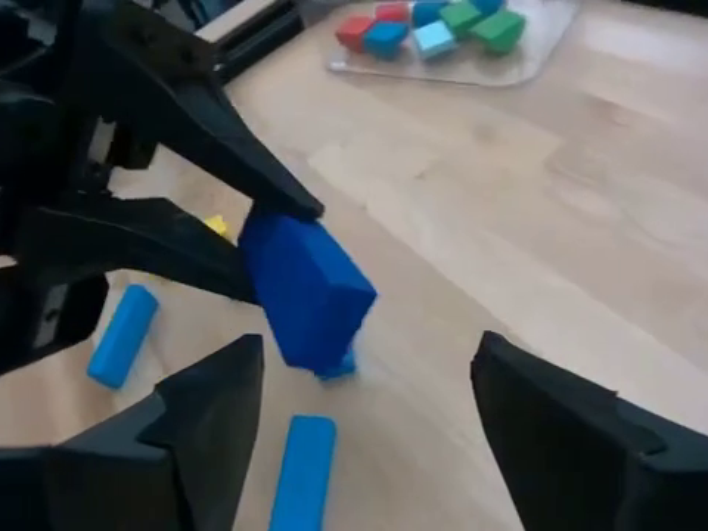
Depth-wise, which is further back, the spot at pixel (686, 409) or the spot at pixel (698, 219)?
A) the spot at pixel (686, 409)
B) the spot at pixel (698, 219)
B

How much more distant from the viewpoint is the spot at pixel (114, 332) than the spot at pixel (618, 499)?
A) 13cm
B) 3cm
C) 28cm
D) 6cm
C

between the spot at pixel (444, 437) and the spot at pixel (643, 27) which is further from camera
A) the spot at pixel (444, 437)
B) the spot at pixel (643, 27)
B

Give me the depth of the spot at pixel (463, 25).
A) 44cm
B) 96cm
A

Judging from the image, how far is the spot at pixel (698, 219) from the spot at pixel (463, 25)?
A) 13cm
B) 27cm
B

